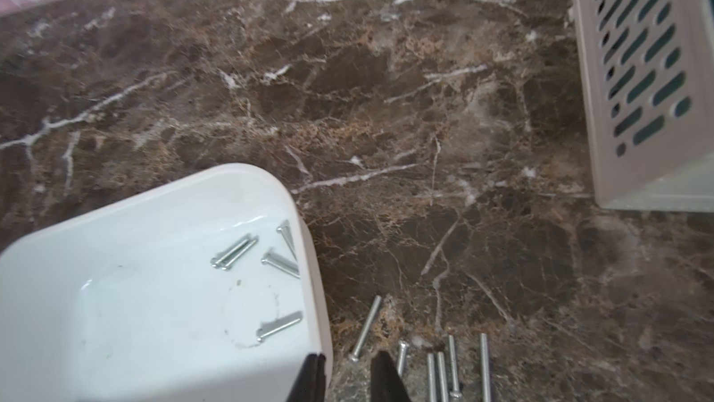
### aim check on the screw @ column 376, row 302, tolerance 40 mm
No.

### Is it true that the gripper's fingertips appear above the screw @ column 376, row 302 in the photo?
No.

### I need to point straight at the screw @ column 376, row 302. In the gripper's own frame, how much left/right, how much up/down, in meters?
Right 0.023 m, down 0.065 m.

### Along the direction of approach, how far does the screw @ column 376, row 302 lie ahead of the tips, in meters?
0.095 m.

